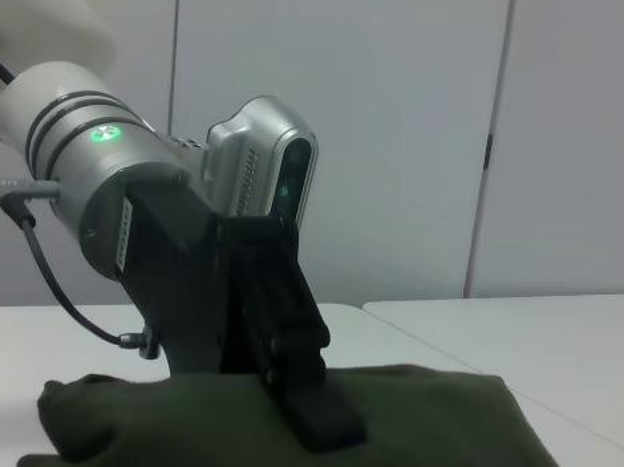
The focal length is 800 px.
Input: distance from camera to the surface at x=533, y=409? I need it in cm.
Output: 66.1 cm
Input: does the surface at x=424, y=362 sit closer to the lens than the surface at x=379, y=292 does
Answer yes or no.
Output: yes
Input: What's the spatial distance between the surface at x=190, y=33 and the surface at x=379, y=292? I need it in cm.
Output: 39.8 cm
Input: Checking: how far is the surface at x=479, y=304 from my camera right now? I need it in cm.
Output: 101.6 cm
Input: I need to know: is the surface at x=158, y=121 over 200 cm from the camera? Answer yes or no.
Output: no
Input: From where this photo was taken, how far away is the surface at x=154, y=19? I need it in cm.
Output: 96.7 cm
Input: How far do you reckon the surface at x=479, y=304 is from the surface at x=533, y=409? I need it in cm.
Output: 36.0 cm
